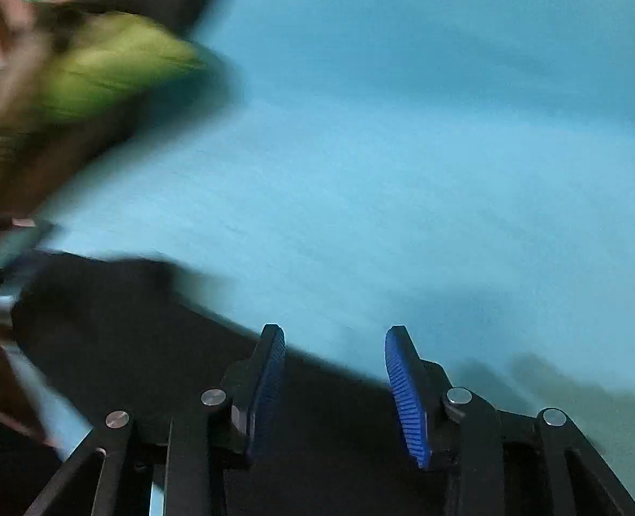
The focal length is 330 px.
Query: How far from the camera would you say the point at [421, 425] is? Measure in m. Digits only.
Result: 0.074
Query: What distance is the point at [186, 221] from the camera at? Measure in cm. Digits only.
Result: 34.2
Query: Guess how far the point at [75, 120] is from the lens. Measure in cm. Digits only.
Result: 52.3
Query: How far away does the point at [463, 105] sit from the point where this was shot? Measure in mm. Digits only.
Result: 422
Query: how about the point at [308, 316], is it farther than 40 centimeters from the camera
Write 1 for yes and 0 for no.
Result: 0
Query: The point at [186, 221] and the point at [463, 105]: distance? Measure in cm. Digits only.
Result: 41.3
